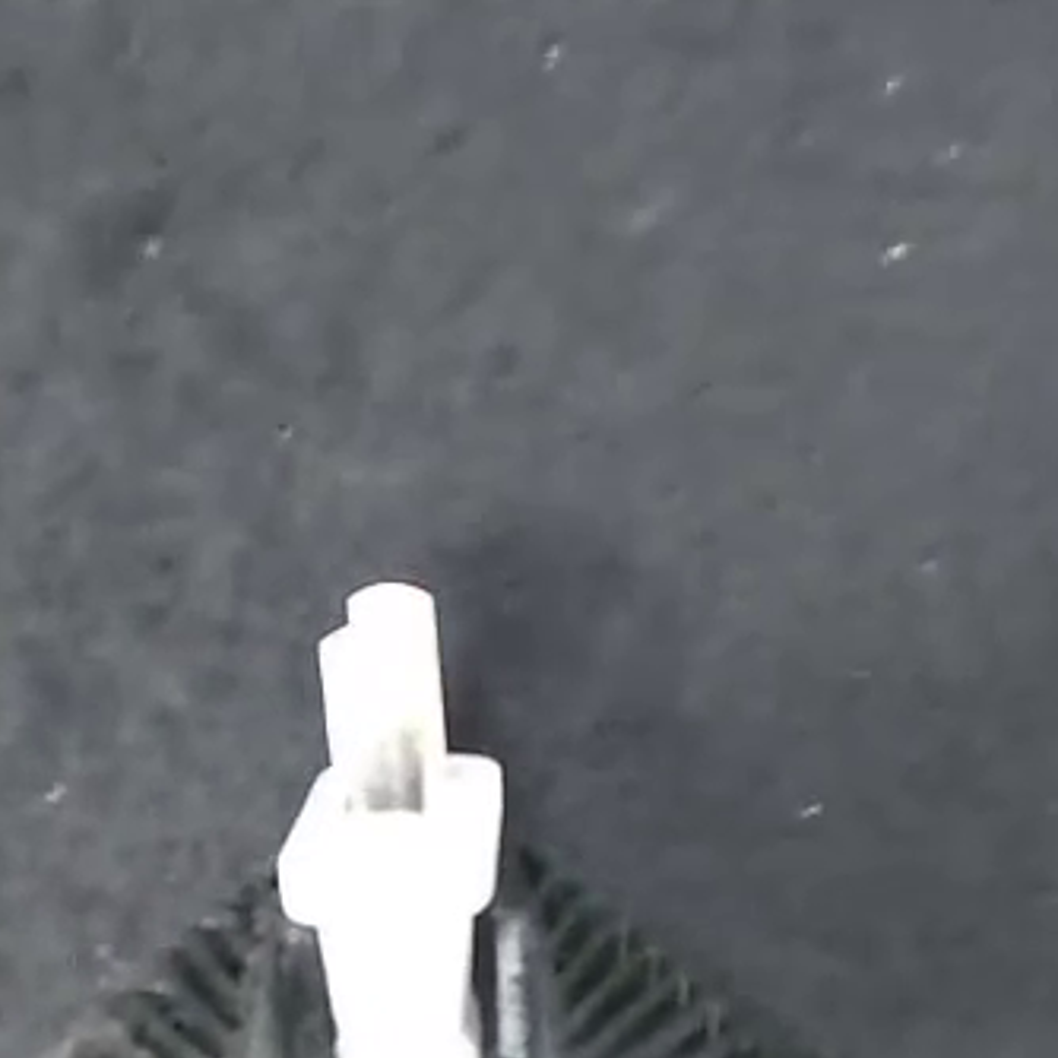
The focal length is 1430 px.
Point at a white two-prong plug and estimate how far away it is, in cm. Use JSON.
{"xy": [400, 1018], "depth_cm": 11.4}
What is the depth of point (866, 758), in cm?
12.6
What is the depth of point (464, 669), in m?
0.122
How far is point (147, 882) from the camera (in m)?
0.126
